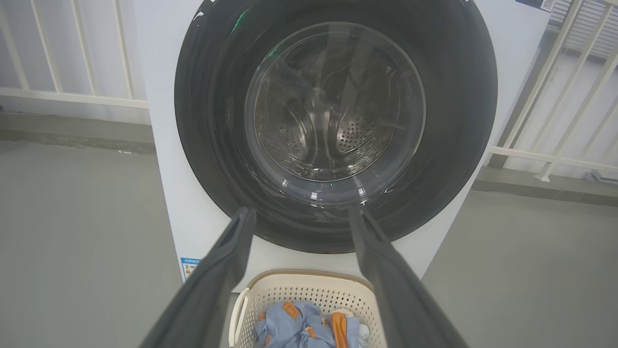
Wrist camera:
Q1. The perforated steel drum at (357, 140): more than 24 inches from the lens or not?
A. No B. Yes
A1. A.

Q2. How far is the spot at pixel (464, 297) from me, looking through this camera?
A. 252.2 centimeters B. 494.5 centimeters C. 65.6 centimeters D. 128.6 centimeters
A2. C.

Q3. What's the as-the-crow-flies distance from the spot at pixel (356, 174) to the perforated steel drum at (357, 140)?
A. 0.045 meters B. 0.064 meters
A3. B.

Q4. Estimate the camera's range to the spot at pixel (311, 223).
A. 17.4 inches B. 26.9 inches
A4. A.

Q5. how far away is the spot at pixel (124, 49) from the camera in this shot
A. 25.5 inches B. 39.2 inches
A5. B.

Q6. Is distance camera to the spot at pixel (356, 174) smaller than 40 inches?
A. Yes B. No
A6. A.

